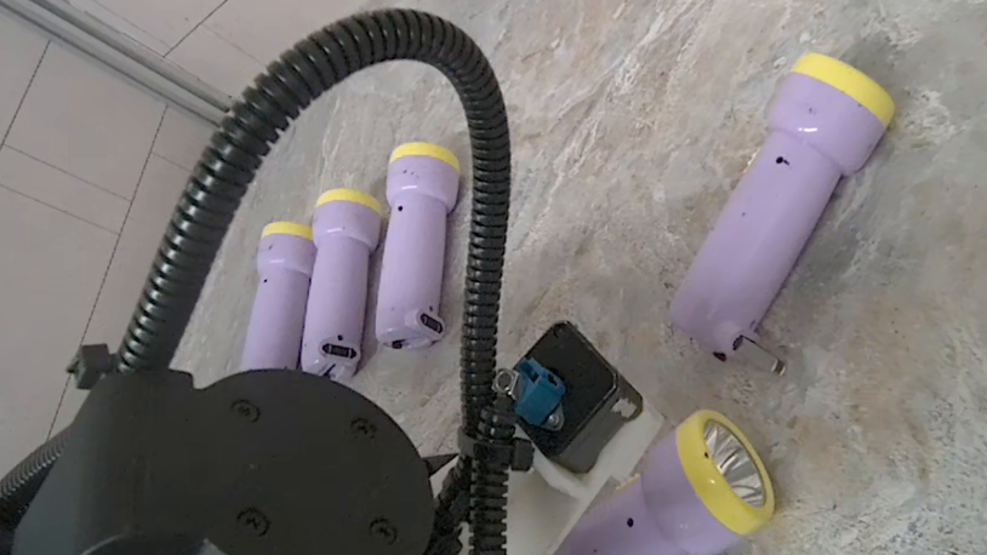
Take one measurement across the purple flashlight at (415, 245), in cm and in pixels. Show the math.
Real size ≈ 12.1 cm
Opposite edges: (406, 347), (426, 143)
Apparent size = sqrt((426 - 406)^2 + (347 - 143)^2) = 205 px
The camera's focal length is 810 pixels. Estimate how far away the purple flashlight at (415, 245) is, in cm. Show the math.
Distance = focal length * real size / apparent size = 810 * 12.1 / 205 = 47.8 cm
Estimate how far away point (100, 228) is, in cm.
83.5
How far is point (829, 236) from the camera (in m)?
0.347
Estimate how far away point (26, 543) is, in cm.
16.5
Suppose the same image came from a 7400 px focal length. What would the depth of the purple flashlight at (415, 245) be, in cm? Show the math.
Distance = focal length * real size / apparent size = 7400 * 12.1 / 205 = 436.8 cm
